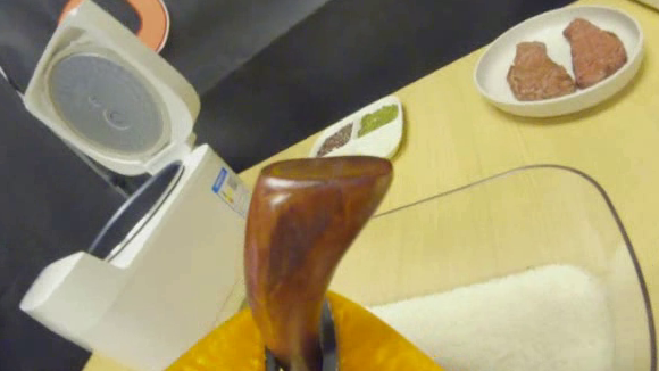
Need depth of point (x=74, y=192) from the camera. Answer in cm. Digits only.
85.1
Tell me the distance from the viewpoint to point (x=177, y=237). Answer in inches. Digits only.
11.9
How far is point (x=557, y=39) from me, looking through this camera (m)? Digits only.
0.369
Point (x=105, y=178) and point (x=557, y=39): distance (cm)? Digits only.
111.8
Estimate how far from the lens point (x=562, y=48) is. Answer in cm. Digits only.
35.4
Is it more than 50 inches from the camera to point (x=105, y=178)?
No
